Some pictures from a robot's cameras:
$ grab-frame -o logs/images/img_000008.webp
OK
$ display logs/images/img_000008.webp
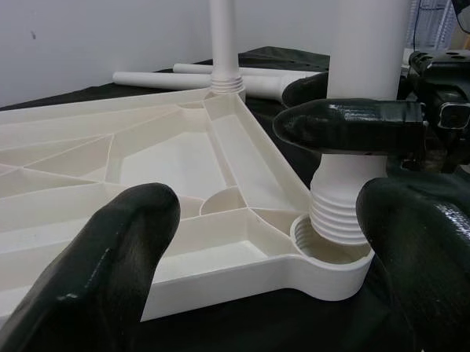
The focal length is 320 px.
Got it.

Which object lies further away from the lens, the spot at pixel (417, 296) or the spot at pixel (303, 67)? the spot at pixel (303, 67)
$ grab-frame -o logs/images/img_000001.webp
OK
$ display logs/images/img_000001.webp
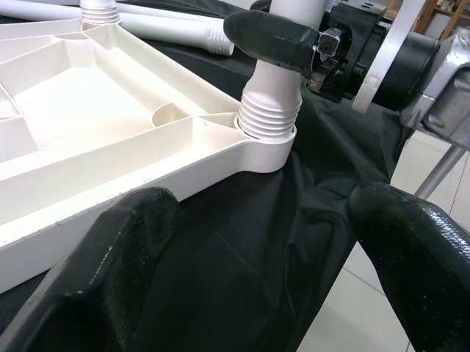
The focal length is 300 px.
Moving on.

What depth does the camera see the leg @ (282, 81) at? 18.8 cm
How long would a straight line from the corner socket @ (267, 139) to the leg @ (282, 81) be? 3.9 cm
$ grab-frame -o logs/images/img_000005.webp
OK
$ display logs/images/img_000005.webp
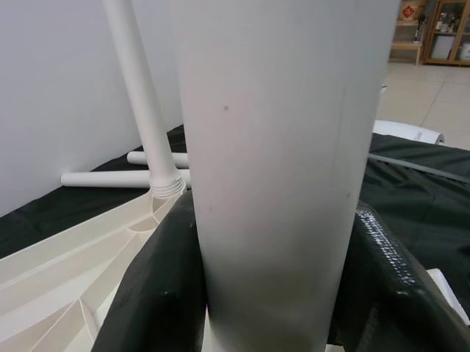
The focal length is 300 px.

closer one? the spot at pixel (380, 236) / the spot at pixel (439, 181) the spot at pixel (380, 236)
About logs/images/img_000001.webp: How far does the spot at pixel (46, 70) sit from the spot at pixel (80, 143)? 11.2 cm
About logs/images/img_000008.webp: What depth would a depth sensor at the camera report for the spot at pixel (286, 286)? 20.4 cm
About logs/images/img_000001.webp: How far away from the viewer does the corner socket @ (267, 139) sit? 20.5 cm
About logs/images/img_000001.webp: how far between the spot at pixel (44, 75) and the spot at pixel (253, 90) 19.9 cm
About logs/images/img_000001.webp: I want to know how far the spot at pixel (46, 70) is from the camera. 26.8 cm
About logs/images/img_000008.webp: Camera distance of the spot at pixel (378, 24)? 12.9 cm
